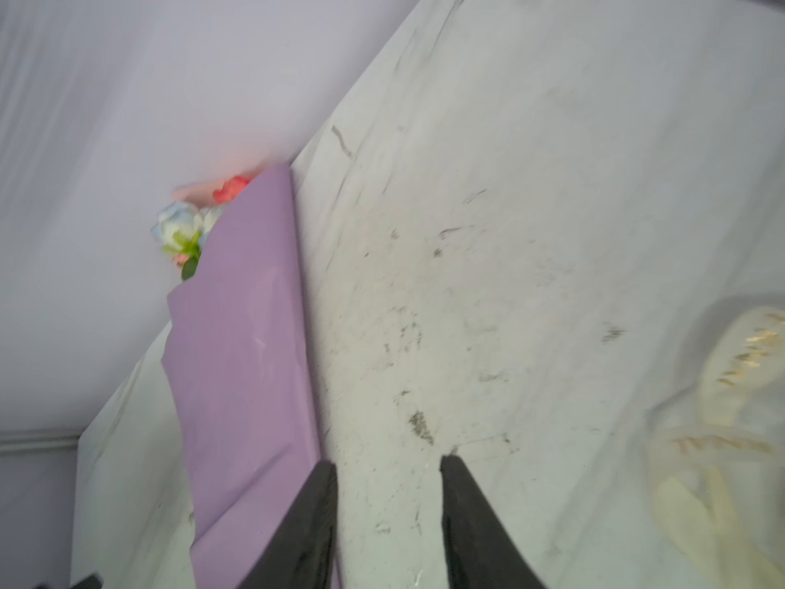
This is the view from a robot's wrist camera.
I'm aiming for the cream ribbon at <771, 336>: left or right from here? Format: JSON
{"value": "right"}

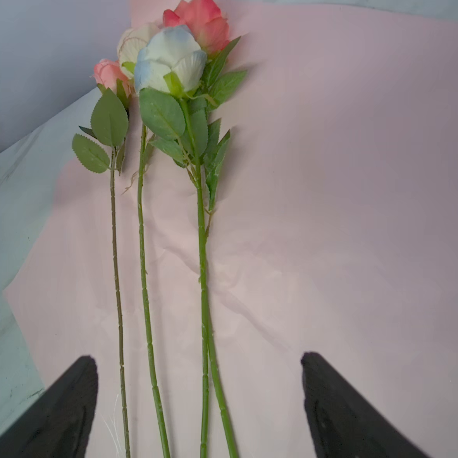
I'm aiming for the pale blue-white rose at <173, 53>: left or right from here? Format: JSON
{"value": "left"}

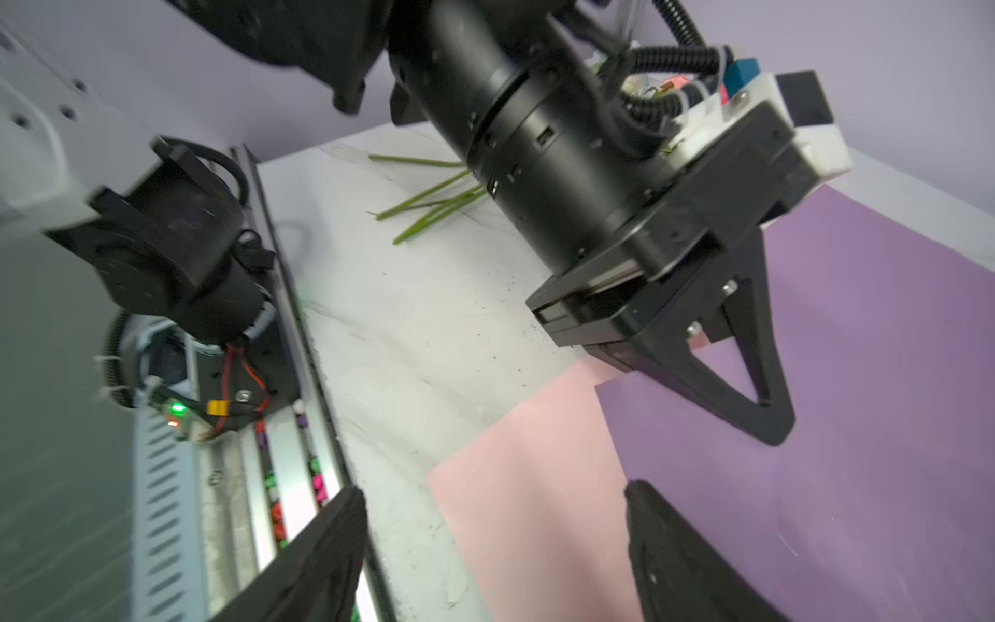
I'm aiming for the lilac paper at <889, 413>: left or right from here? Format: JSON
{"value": "right"}

